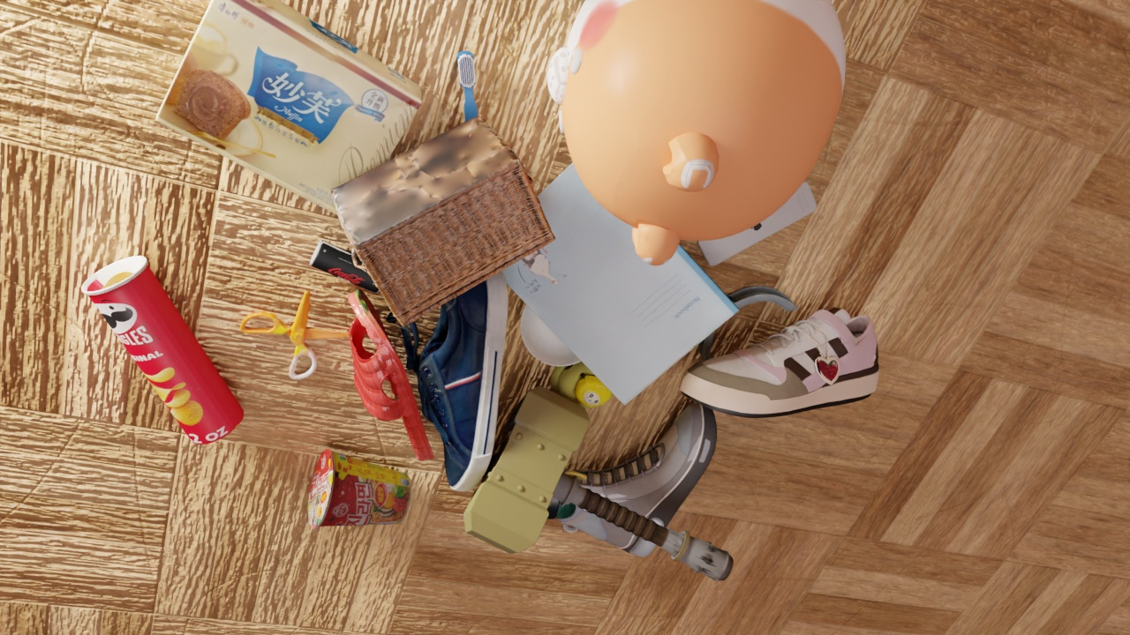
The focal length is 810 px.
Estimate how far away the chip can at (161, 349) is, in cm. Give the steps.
Edges: (108, 266), (228, 434)
Real size parallel to the image plane ≈ 23.3 cm
Apparent size = √((228 - 108)² + (434 - 266)²) = 206 px
Depth = focal length · real size / apparent size = 810 · 23.3 / 206 = 91.6 cm
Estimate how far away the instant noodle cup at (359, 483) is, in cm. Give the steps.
Edges: (309, 488), (410, 488)
Real size parallel to the image plane ≈ 13.0 cm
Apparent size = 410 - 309 = 101 px
Depth = focal length · real size / apparent size = 810 · 13.0 / 101 = 104.3 cm
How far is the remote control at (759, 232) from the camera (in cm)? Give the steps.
Edges: (704, 256), (813, 194)
Real size parallel to the image plane ≈ 15.1 cm
Apparent size = √((813 - 704)² + (256 - 194)²) = 125 px
Depth = focal length · real size / apparent size = 810 · 15.1 / 125 = 97.8 cm
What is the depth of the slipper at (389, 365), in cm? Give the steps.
Edges: (355, 290), (419, 460)
Real size parallel to the image plane ≈ 21.5 cm
Apparent size = √((419 - 355)² + (460 - 290)²) = 182 px
Depth = focal length · real size / apparent size = 810 · 21.5 / 182 = 95.7 cm
